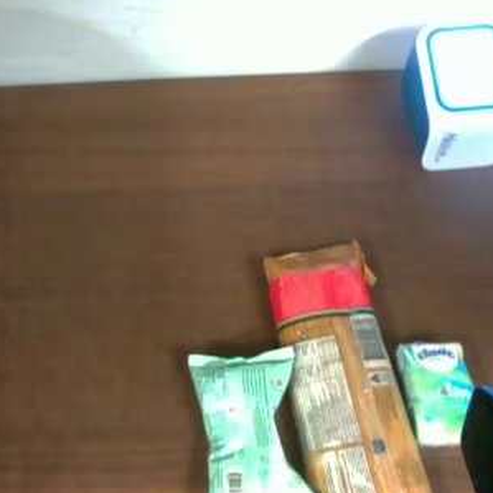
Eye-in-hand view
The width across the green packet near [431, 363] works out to 5.4 cm.
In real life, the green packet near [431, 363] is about 7.6 cm long.
